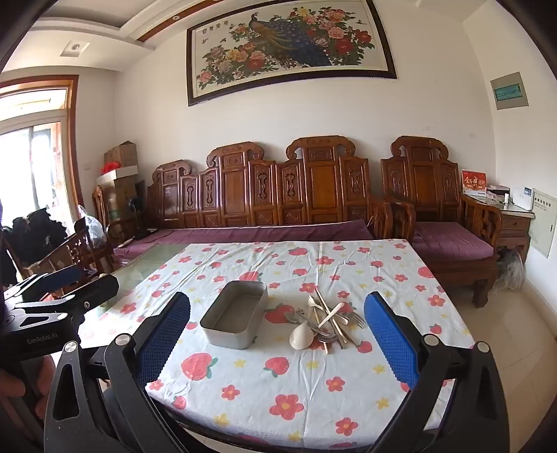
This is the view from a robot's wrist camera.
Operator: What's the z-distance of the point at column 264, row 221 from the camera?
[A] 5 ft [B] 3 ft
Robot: [A] 5 ft
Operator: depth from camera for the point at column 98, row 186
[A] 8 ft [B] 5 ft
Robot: [B] 5 ft
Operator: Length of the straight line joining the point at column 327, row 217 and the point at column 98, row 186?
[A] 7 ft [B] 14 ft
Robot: [A] 7 ft
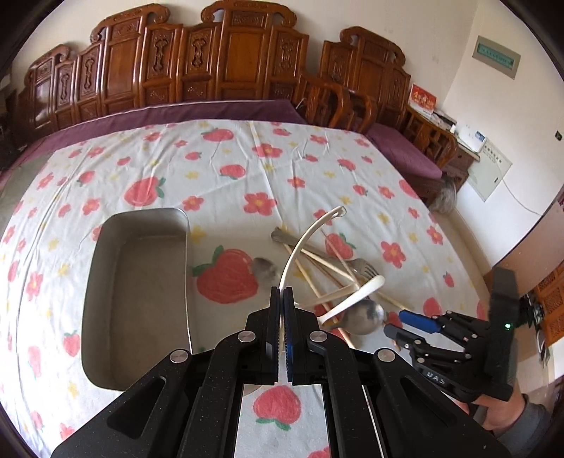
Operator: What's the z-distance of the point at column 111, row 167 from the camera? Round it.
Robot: 1 ft
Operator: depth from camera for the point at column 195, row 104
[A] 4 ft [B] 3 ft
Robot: [B] 3 ft
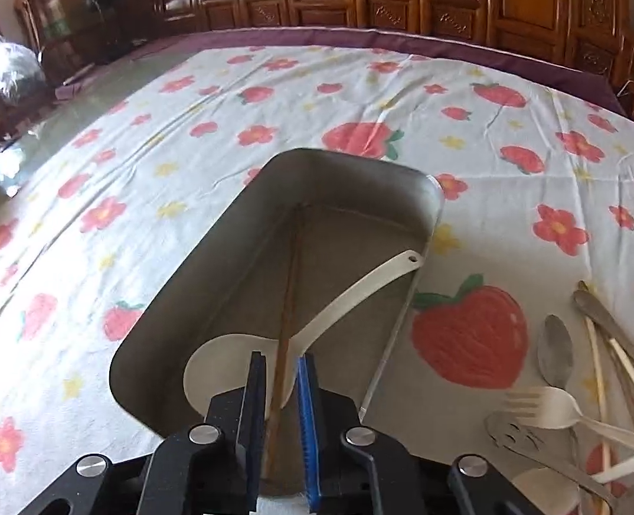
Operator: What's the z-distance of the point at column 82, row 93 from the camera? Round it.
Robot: 2 ft
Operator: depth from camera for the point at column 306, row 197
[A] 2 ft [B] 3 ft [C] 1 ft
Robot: [C] 1 ft
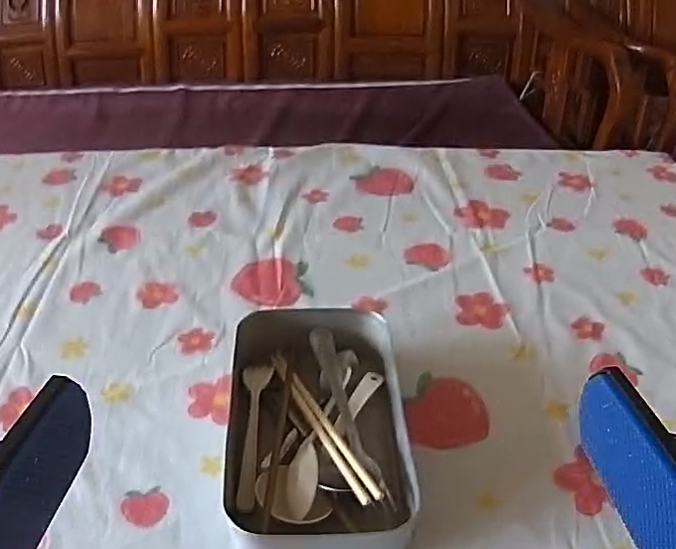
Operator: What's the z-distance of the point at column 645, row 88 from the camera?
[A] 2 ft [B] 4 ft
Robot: [B] 4 ft
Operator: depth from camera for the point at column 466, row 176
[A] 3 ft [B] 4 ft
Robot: [A] 3 ft
